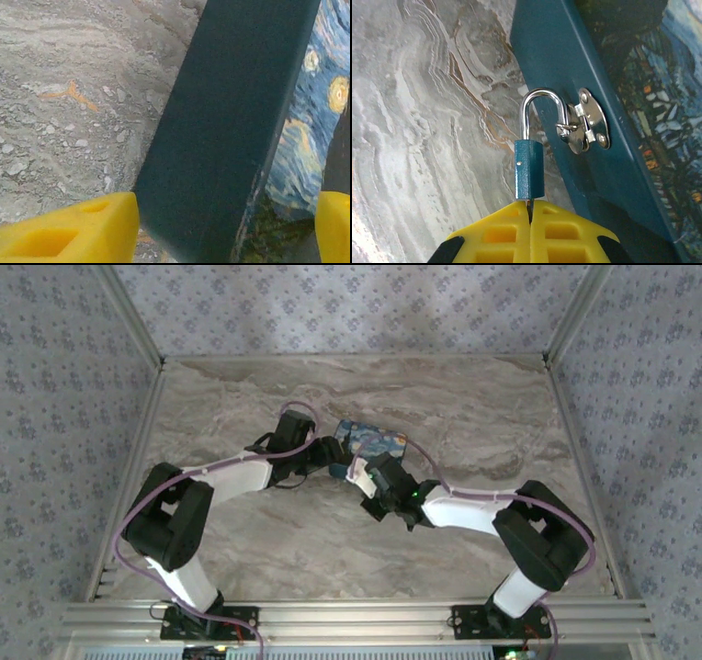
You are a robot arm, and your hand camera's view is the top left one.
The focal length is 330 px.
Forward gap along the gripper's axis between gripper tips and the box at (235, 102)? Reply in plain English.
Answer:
2.5 centimetres in the pointing direction.
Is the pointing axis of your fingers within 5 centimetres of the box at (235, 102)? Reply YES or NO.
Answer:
YES.
